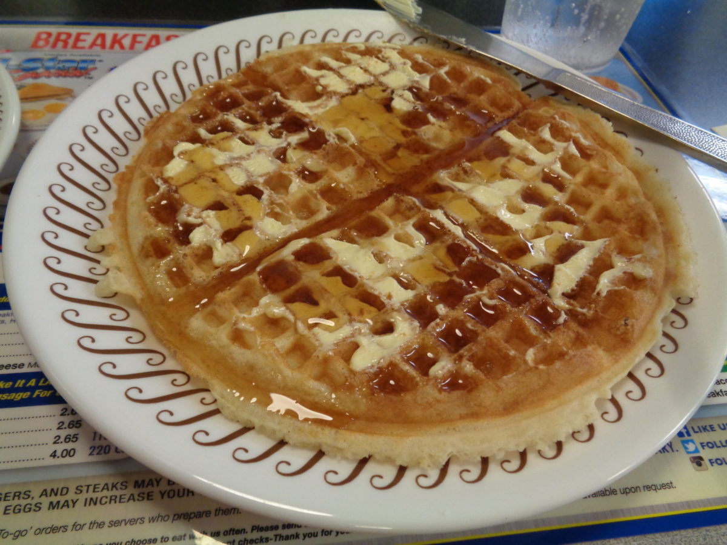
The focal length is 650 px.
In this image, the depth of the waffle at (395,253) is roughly 0.208 metres.
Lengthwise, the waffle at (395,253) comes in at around 0.185 metres.
